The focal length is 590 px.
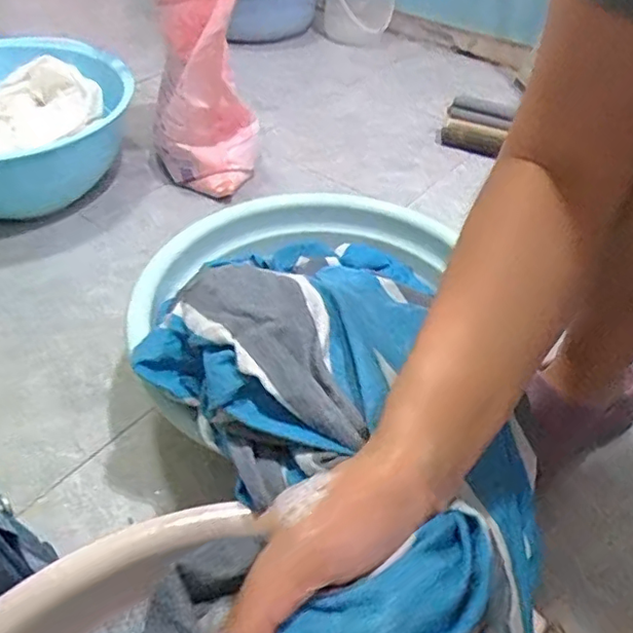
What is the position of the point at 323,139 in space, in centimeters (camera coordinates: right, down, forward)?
(1.2, -29.4, 97.2)

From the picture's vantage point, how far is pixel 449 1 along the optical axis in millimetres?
1253

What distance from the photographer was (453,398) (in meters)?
0.268

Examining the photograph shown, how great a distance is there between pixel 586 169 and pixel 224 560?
0.262 m

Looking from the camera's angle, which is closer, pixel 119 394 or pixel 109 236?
pixel 119 394

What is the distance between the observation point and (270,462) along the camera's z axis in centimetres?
35.8

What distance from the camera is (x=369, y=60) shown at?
124.5cm

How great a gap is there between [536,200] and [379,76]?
38.01 inches

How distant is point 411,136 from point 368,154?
102 millimetres

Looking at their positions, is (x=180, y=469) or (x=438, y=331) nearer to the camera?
(x=438, y=331)

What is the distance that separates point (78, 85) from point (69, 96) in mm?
25

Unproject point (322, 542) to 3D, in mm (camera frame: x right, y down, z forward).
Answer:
(2, 85, 220)

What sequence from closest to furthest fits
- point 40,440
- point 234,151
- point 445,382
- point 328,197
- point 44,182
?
point 445,382
point 40,440
point 328,197
point 44,182
point 234,151

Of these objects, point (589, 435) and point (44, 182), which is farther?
point (44, 182)

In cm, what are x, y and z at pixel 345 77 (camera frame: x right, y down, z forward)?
(6.1, -48.2, 118.2)

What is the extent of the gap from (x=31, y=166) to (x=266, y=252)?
32.5 centimetres

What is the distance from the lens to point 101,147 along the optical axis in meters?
0.791

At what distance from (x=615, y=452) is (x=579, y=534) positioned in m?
0.099

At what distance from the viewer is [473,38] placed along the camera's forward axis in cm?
126.8

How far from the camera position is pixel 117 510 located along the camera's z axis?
511mm

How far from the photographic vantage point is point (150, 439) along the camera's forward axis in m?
0.565

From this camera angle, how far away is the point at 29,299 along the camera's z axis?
0.709m

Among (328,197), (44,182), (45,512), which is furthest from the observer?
(44,182)
